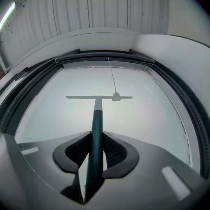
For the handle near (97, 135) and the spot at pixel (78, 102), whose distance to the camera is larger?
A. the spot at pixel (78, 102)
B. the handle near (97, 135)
A.
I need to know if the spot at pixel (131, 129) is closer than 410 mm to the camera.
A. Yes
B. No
A.
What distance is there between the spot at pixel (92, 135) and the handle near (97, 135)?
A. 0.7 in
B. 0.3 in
B.
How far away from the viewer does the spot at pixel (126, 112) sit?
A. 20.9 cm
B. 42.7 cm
A.
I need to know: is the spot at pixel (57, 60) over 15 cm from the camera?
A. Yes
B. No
A.
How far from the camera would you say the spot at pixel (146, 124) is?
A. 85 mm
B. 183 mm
B.
